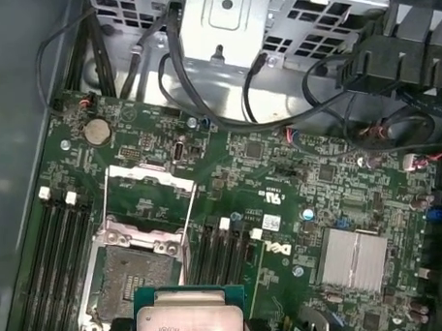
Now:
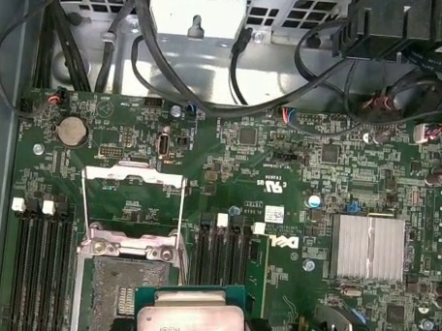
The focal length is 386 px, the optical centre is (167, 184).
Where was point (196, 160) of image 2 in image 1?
[206, 167]
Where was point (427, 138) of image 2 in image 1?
[415, 167]
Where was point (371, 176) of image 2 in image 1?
[361, 196]
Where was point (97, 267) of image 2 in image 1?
[108, 255]
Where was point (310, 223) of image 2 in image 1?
[303, 233]
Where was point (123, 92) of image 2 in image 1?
[145, 100]
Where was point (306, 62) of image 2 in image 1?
[312, 90]
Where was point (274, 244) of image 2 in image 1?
[269, 249]
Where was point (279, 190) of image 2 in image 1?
[278, 201]
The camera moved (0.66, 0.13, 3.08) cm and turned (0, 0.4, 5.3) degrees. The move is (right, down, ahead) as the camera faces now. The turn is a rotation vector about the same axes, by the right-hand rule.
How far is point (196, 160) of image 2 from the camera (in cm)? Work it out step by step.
Same point in image 1: (206, 167)
Lens distortion: small
With the camera's turn undone = (206, 167) rotated by (0, -0.4, -5.3) degrees = (202, 164)
Parallax in x = 202 - 196 = 6 px, too small to triangulate
Depth ≈ 27.0 cm
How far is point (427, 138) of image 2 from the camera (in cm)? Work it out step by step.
Same point in image 1: (415, 167)
Lens distortion: too large to triangulate
Depth ≈ 26.5 cm
